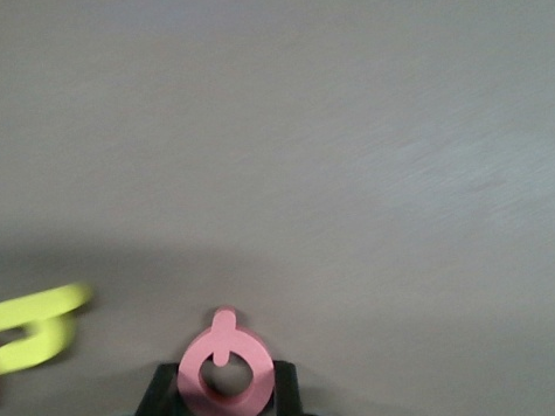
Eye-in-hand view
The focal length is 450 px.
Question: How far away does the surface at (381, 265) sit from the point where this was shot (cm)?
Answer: 15.9 centimeters

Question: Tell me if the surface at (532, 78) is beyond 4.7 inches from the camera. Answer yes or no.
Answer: yes

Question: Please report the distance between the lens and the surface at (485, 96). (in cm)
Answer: 16.2 centimeters

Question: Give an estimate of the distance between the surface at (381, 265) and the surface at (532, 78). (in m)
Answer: 0.084 meters

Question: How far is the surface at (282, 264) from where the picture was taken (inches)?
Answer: 6.2 inches

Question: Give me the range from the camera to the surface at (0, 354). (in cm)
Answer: 14.6 centimeters

